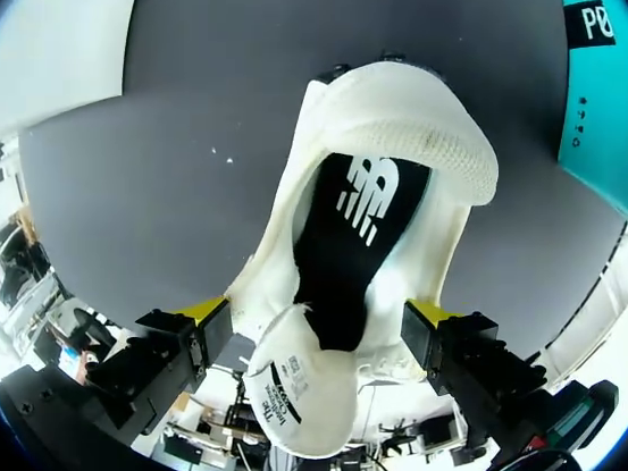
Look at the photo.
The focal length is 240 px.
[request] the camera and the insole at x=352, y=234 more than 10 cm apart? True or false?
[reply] true
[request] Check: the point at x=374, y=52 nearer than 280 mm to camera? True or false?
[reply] true
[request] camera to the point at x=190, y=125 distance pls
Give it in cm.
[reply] 15.0
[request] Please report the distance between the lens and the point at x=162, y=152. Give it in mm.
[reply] 161
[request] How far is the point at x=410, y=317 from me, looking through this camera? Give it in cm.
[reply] 9.7
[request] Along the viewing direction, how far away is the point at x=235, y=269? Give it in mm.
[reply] 218
